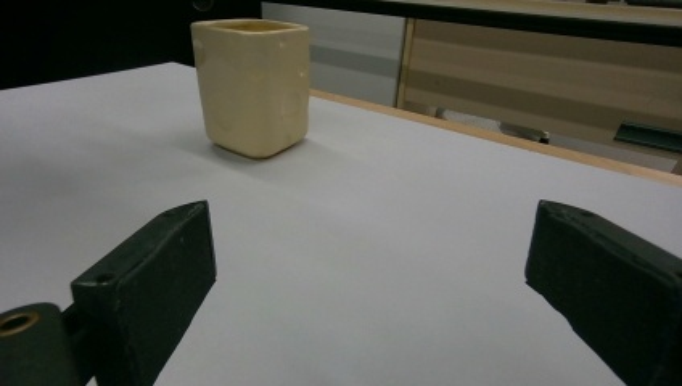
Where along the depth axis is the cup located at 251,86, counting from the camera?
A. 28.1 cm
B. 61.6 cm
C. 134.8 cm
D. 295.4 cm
A. 28.1 cm
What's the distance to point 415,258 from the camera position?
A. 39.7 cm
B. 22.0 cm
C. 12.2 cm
B. 22.0 cm
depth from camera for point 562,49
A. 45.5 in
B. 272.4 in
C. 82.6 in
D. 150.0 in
A. 45.5 in
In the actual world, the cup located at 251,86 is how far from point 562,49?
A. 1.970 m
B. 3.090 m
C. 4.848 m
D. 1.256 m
D. 1.256 m
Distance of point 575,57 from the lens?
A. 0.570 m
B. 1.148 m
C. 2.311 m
B. 1.148 m
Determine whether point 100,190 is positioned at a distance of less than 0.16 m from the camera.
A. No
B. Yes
A. No
